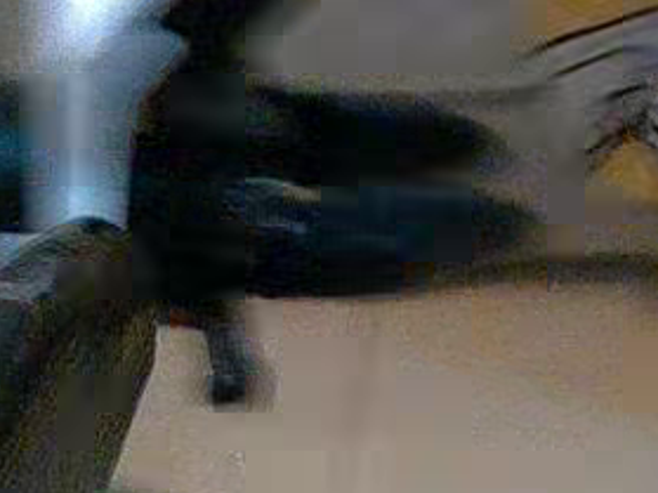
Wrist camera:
nearer to lens (point (95, 253) / point (336, 432))	point (95, 253)
nearest to cam (point (619, 107)|point (362, 383))	point (619, 107)
farther target (point (67, 140), point (621, 62))	point (621, 62)
point (383, 425) distance to camera (cm)	86.3
measured distance point (621, 62) to point (95, 253) (cm)	52.9
